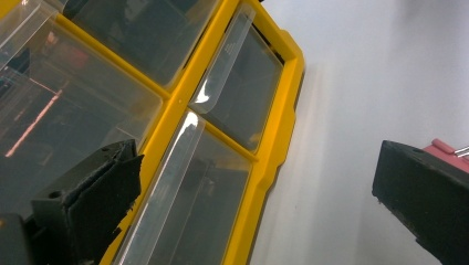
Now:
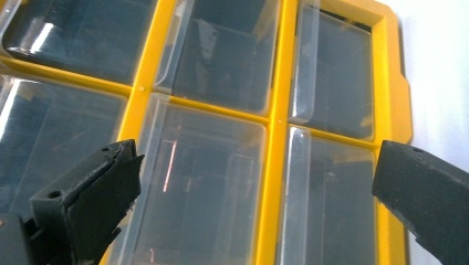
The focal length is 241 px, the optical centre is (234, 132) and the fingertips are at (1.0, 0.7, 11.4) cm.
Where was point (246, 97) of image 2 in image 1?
[157, 65]
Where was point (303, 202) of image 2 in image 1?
[173, 191]
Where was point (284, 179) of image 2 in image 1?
[163, 160]
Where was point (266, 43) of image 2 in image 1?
[193, 30]
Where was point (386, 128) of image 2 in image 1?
[268, 147]
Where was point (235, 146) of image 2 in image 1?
[122, 116]
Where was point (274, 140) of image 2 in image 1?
[167, 118]
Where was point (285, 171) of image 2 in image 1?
[167, 153]
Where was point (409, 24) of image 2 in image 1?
[310, 72]
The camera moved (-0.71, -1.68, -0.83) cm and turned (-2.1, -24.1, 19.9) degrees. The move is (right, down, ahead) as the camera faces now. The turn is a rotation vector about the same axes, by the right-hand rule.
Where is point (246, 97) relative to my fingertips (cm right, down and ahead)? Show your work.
Match in image 1: (157, 65)
Lens distortion: small
Corrected for the turn = (157, 65) rotated by (2.1, 24.1, -19.9) degrees = (240, 71)
Disparity in y = 71 - 97 = -26 px
Pixels from centre = 71 - 132 = -61 px
Depth = (focal length · move down - pixels from centre · move ahead) / disparity = (241 · (-1.68) - (-61) · (-0.83)) / (-26) = (-404.88 - 50.63) / (-26) = -455.51 / (-26) = 17.5 cm
Right of the camera = (x - centre x) · depth / focal length = (246 - 234) · 17.5 / 241 = 0.9 cm
Down from the camera = (y - centre y) · depth / focal length = (97 - 132) · 17.5 / 241 = -2.5 cm
Offset = (right, down, depth) - fingertips = (0.9, -2.5, 17.5) - (1.0, 0.7, 11.4) = (-0.1, -3.2, 6.1) cm
If I closed now, would that point be between the fingertips? no
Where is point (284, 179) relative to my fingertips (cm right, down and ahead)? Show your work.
Match in image 1: (163, 160)
Lens distortion: small
Corrected for the turn = (163, 160) rotated by (2.1, 24.1, -19.9) degrees = (276, 155)
Disparity in y = 155 - 179 = -24 px
Pixels from centre = 155 - 132 = 23 px
Depth = (focal length · move down - pixels from centre · move ahead) / disparity = (241 · (-1.68) - 23 · (-0.83)) / (-24) = (-404.88 - (-19.09)) / (-24) = -385.79 / (-24) = 16.1 cm
Right of the camera = (x - centre x) · depth / focal length = (284 - 234) · 16.1 / 241 = 3.3 cm
Down from the camera = (y - centre y) · depth / focal length = (179 - 132) · 16.1 / 241 = 3.1 cm
Offset = (right, down, depth) - fingertips = (3.3, 3.1, 16.1) - (1.0, 0.7, 11.4) = (2.3, 2.4, 4.7) cm
If I closed now, would that point be between the fingertips? no
